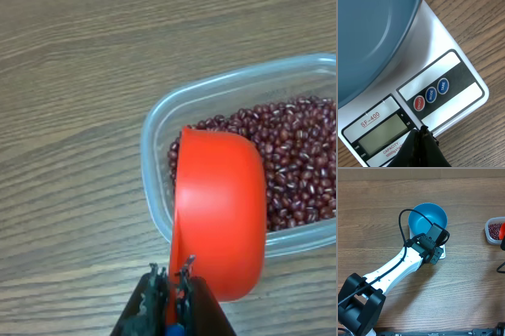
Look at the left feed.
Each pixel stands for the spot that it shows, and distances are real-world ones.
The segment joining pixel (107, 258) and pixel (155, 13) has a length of 234 mm.
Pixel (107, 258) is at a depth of 314 mm.
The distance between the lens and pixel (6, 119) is 373 mm.
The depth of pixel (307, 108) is 278 mm.
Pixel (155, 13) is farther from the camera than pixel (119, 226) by 60 mm.
